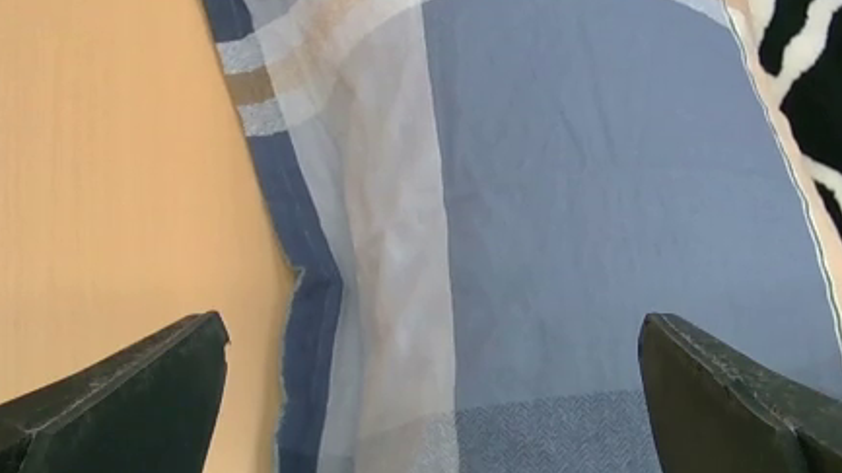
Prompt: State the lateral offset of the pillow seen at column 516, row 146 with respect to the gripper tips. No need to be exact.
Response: Right: 0.03 m.

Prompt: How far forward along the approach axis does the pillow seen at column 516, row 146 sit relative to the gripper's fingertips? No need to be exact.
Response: 0.20 m.

